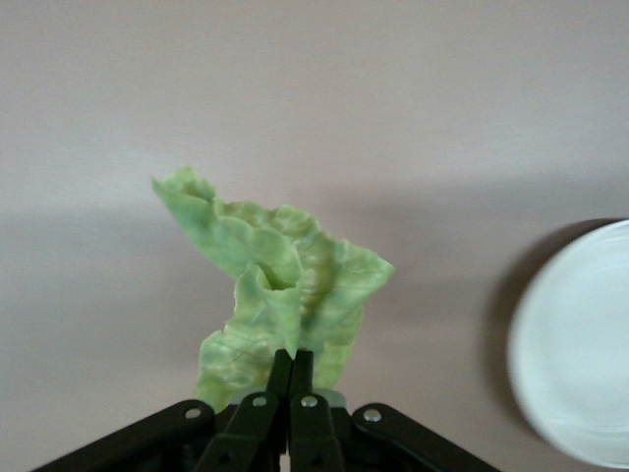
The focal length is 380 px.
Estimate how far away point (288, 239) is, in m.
0.158
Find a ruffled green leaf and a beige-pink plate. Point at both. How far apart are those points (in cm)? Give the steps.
Ruffled green leaf: pixel (279, 286), depth ≈ 16.4 cm
Beige-pink plate: pixel (579, 344), depth ≈ 29.3 cm
Gap in the image plane ≈ 22.8 cm
Depth gap = 29.3 - 16.4 = 12.9 cm
Straight-line distance = √(gap in the image plane² + depth gap²) = √(22.8² + 12.9²) = 26.2 cm
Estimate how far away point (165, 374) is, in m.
0.308
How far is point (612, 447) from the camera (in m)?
0.300
